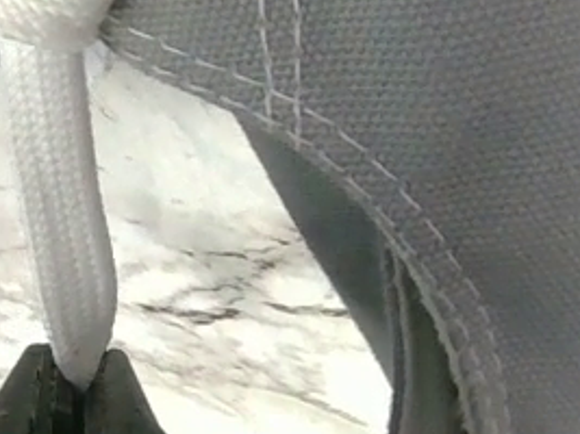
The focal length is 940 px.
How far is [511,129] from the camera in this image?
9.6cm

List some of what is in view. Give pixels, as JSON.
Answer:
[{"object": "taut lace strand", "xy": [57, 200]}]

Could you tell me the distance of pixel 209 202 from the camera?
0.673 ft

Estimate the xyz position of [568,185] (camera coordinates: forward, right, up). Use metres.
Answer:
(0.102, 0.027, 0.003)

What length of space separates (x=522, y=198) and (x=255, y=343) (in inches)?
5.50

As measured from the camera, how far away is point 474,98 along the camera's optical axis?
3.69 inches

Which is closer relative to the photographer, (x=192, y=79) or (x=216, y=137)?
(x=192, y=79)

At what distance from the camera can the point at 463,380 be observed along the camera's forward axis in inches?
4.18

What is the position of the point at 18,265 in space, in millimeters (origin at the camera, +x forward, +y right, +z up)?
(255, -76, -14)

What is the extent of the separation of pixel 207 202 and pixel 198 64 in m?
0.116

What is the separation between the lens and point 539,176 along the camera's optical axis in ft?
0.328

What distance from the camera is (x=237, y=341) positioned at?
23.4cm

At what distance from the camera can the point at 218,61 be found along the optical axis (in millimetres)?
90

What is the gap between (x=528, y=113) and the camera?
3.81 inches

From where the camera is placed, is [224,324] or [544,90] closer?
[544,90]

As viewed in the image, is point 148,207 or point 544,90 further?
point 148,207

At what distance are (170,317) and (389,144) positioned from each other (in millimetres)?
156

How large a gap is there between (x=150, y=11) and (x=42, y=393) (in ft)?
0.168
